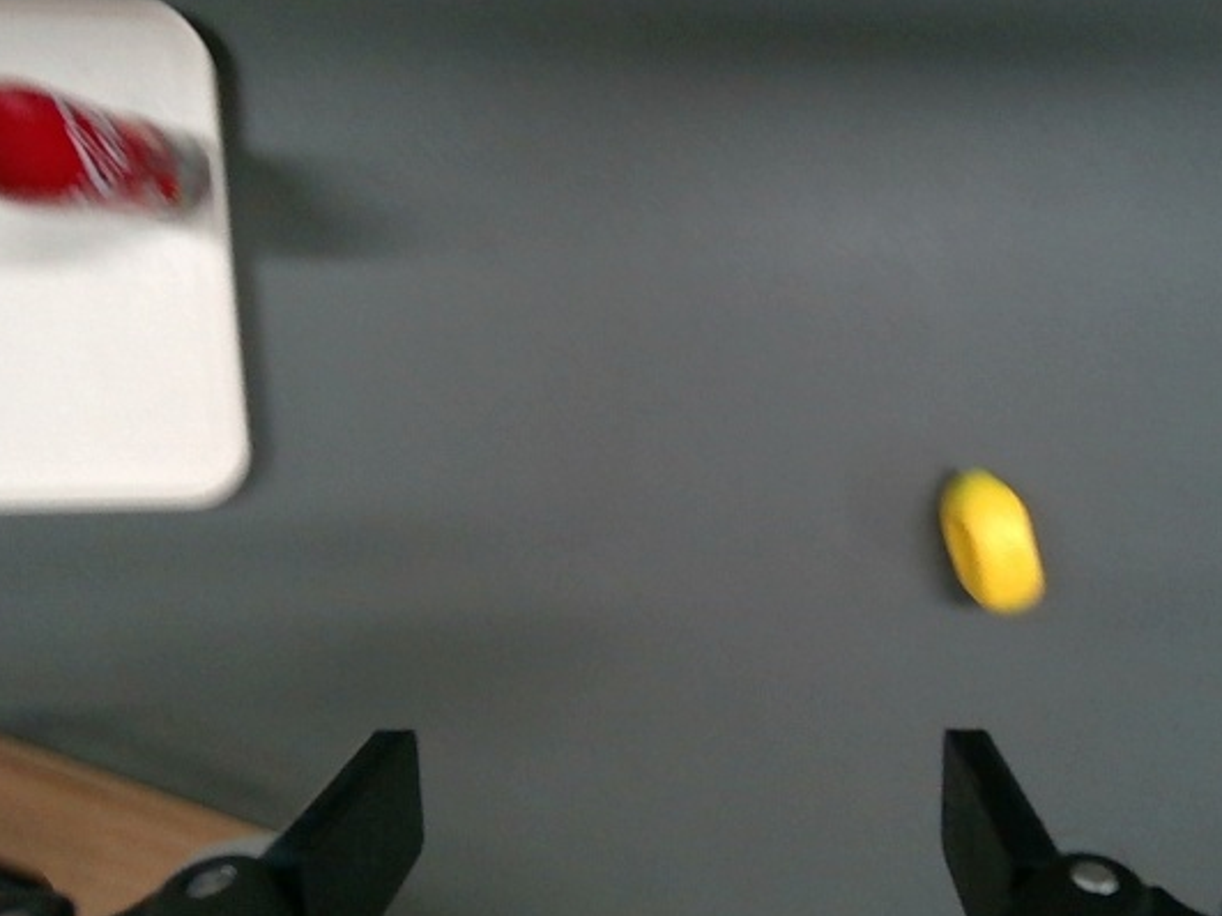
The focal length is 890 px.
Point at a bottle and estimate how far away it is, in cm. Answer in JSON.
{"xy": [77, 148], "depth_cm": 37.5}
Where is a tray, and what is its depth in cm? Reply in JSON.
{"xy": [118, 350], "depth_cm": 47.7}
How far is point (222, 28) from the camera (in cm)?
45.9
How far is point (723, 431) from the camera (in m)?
0.53
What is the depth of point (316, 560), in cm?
50.9
